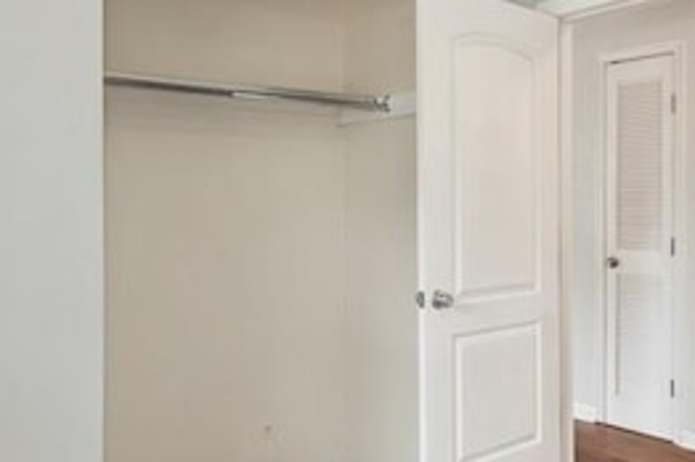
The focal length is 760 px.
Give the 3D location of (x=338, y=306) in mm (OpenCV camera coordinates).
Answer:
(-14, 350, 3596)

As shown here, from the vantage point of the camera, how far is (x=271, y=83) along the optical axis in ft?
11.2

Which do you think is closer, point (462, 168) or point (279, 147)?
point (462, 168)

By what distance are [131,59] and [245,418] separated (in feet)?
4.99

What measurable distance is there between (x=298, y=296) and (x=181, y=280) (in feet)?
1.71

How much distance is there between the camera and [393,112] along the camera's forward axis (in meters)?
3.19

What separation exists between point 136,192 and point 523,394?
1.71m

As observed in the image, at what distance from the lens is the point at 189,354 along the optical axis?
3240mm

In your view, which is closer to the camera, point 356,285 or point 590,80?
point 356,285

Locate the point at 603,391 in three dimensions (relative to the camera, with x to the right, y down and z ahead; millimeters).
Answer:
(1531, 958, 4302)

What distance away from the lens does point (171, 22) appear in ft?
10.5

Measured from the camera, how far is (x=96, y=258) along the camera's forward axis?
91.1 inches

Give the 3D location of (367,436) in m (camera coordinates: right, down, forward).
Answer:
(0.12, 0.92, 3.47)

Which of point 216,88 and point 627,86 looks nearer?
point 216,88

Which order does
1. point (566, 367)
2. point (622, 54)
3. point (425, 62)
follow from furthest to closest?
point (622, 54)
point (566, 367)
point (425, 62)

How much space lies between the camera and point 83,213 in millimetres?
2289

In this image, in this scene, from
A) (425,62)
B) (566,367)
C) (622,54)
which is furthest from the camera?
(622,54)

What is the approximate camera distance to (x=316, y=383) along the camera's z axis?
3.54m

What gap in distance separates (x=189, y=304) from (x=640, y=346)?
2.47 meters

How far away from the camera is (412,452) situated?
3.19 m

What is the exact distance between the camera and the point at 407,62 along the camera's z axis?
318 cm

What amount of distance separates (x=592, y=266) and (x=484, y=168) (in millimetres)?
1816

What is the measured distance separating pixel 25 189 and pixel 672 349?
127 inches
